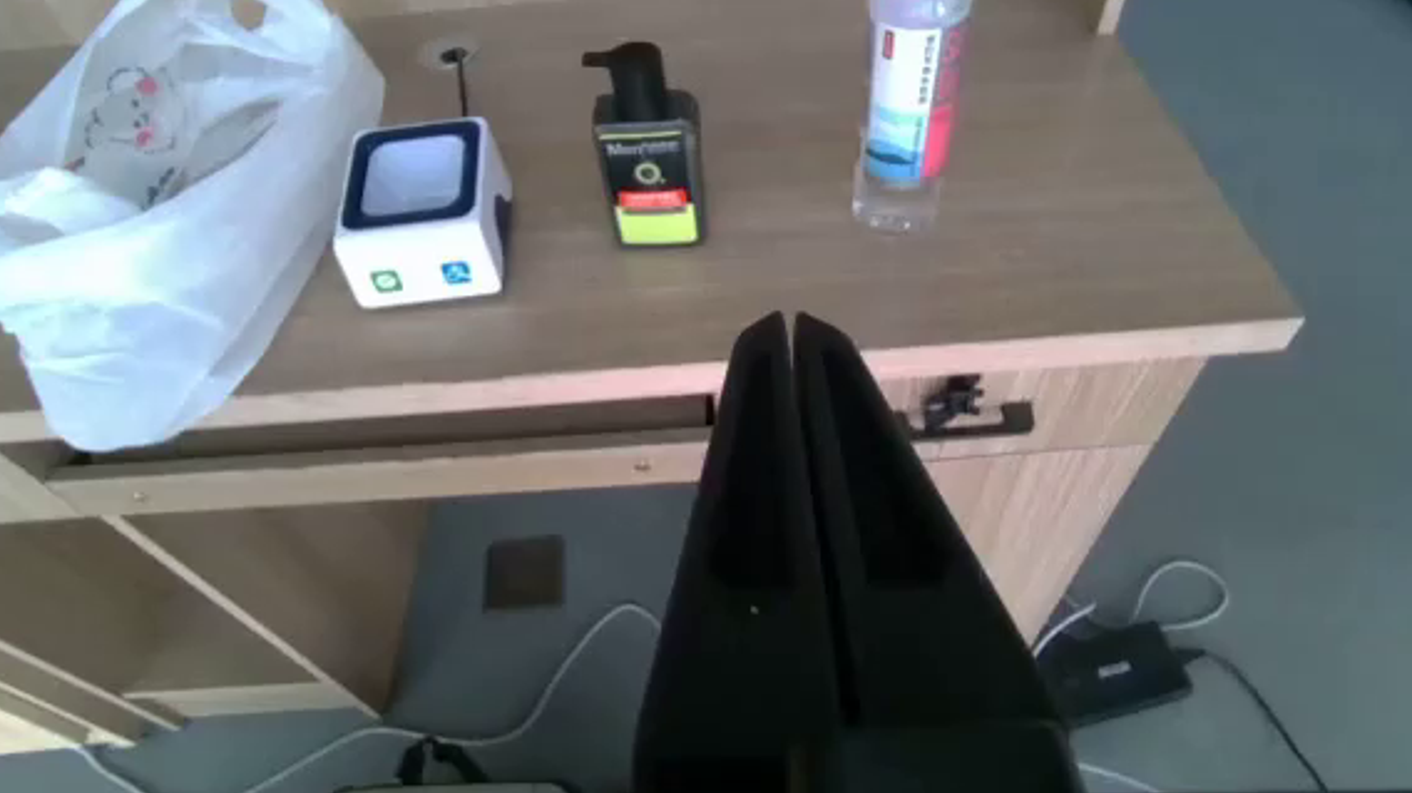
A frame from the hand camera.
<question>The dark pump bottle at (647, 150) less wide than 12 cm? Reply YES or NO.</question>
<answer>YES</answer>
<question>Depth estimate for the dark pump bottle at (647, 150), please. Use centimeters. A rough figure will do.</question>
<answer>about 50 cm</answer>
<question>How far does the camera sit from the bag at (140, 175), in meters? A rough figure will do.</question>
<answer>about 0.58 m</answer>
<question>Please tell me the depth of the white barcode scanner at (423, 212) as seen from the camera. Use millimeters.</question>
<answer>about 509 mm</answer>
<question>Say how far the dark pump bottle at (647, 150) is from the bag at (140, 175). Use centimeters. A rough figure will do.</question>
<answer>about 38 cm</answer>
